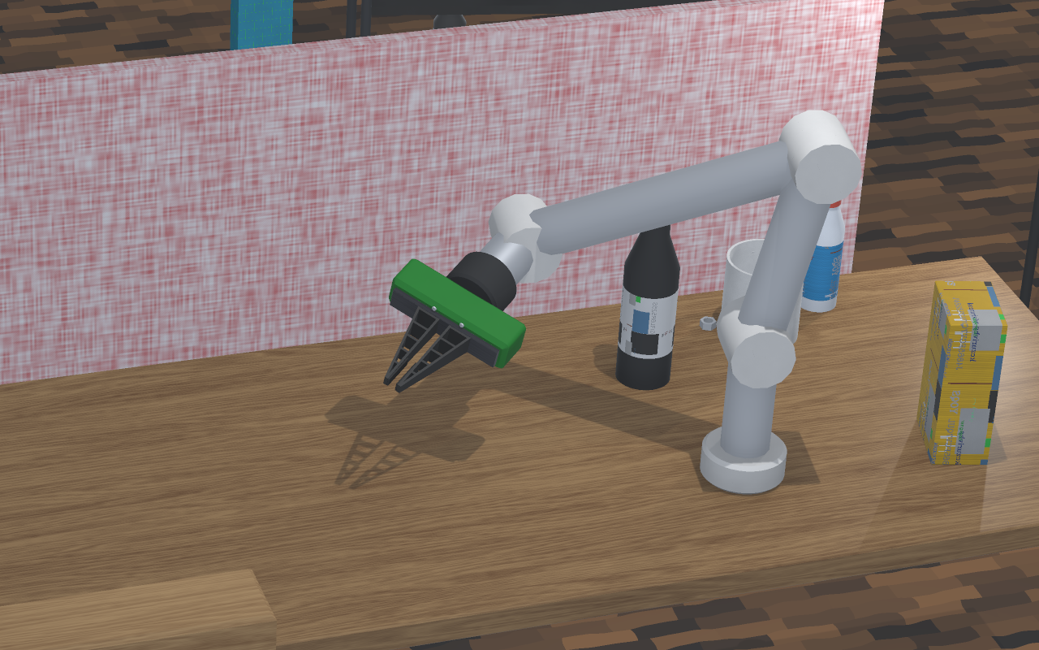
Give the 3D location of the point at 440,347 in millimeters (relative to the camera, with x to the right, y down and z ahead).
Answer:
(-81, 23, 3654)

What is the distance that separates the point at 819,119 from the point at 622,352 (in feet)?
1.408

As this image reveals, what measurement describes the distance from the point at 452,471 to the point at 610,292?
0.782m

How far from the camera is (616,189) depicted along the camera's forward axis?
3.680 meters

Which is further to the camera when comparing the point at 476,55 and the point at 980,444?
the point at 476,55

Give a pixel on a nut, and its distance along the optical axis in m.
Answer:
(708, 323), 3.975 m

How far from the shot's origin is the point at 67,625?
283.8cm

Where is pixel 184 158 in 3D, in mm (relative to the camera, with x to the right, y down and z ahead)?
(-389, -194, 4137)

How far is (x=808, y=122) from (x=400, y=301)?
0.465m

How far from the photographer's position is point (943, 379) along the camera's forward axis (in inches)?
146.16

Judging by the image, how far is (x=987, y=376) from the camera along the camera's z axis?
146.26 inches

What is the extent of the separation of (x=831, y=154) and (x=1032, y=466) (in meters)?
0.479

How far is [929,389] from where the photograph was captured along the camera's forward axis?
377.7cm

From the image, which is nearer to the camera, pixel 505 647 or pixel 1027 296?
pixel 505 647

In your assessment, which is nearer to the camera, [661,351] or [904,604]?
[661,351]

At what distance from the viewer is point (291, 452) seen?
3.718 metres

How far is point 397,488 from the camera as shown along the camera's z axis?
3.671m

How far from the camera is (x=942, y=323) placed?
3.716 meters
